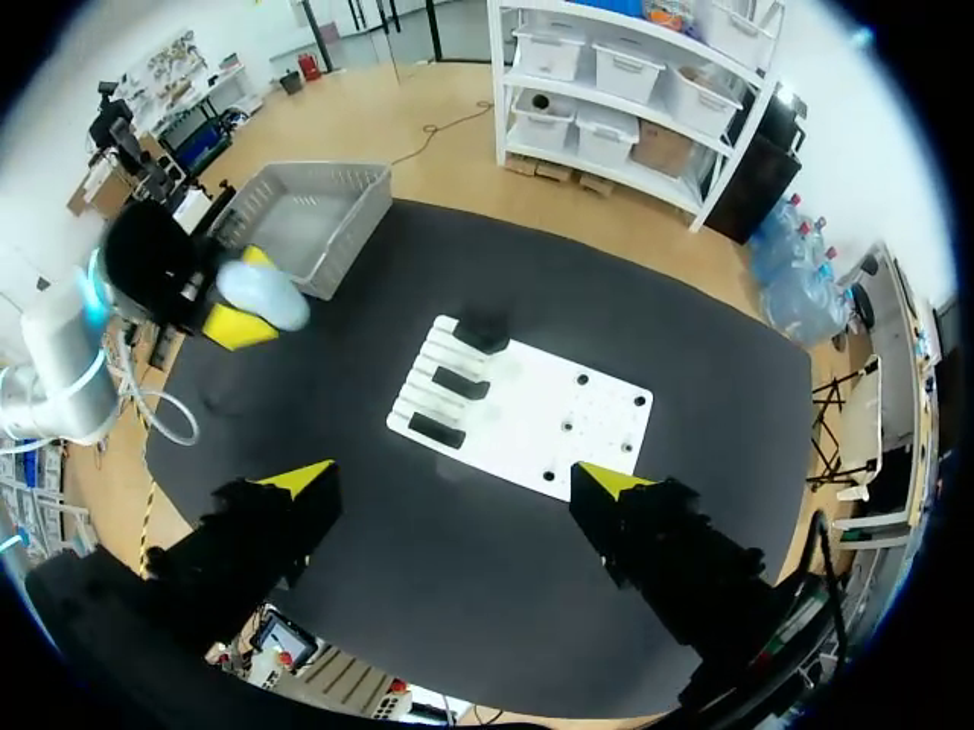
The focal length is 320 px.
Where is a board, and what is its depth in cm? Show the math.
Position in the image: (586, 418)
Edges: (498, 476), (545, 351)
Size in the image = √((545 − 498)² + (476 − 351)²) = 134 px
Real size ≈ 15.9 cm
Distance from the camera = focal length × real size ÷ size in the image = 320 × 15.9 ÷ 134 = 38.0 cm
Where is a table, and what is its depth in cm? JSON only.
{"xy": [352, 549], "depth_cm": 32.2}
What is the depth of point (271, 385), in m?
0.402
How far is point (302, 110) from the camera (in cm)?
218.0
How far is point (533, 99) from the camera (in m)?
1.072
